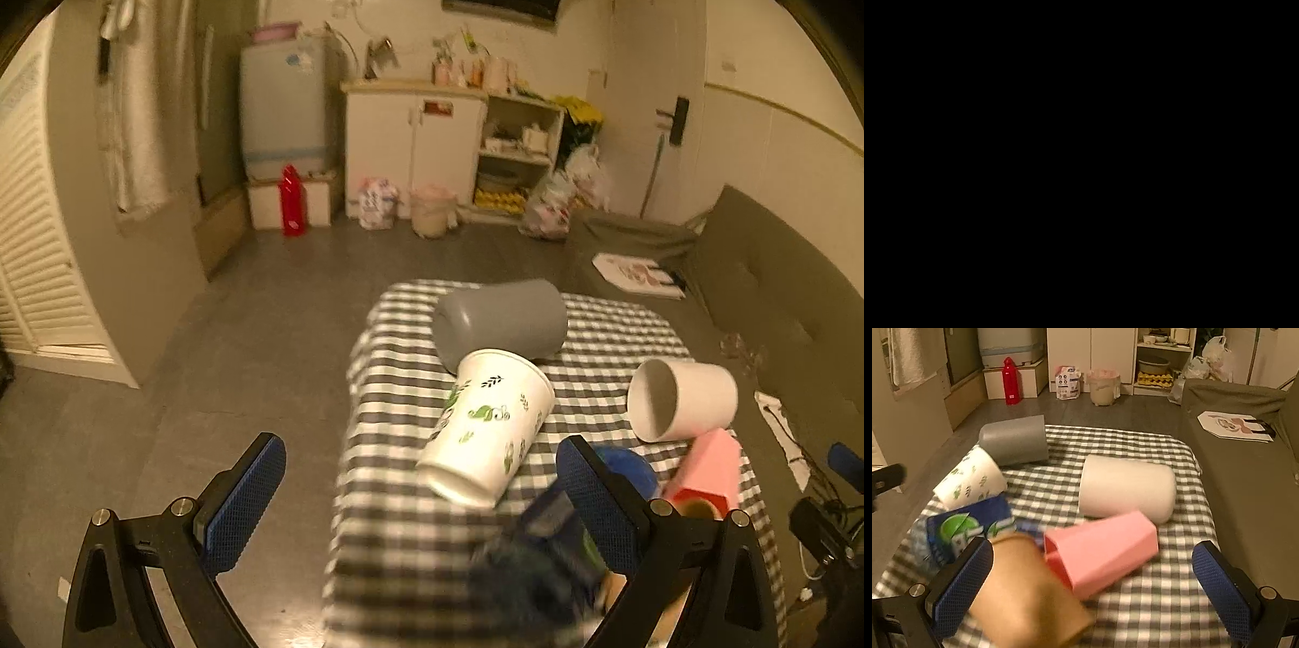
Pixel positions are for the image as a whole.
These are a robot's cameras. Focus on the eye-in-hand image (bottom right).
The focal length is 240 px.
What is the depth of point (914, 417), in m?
1.050
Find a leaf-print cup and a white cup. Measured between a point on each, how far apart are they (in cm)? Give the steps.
Leaf-print cup: at (972, 478), depth ≈ 25.9 cm
White cup: at (1125, 491), depth ≈ 24.3 cm
Offset across the image ≈ 17.8 cm
Depth offset = 25.9 - 24.3 = 1.6 cm
Total distance = sqrt(offset across the image^2 + depth offset^2) = sqrt(17.8^2 + 1.6^2) = 17.9 cm
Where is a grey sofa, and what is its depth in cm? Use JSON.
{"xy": [1249, 495], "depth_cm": 59.7}
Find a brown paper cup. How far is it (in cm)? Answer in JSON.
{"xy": [1028, 603], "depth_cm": 13.3}
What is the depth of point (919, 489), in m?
1.019
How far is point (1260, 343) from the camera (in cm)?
114.2
